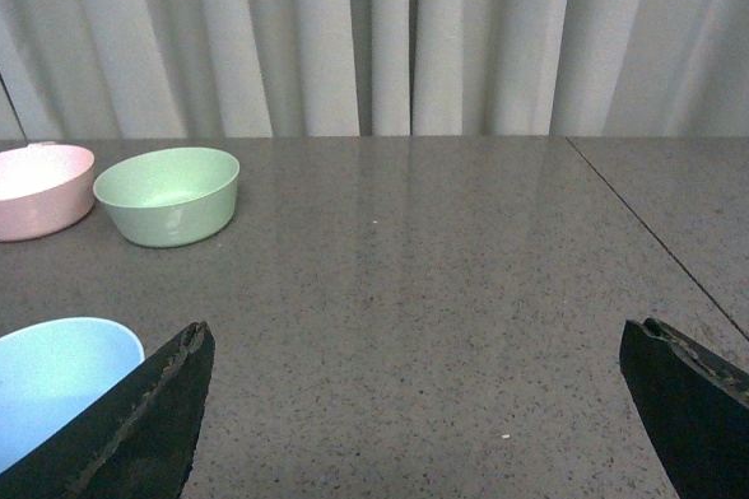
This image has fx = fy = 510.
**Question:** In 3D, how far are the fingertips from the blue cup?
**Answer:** Close to 19.7 cm.

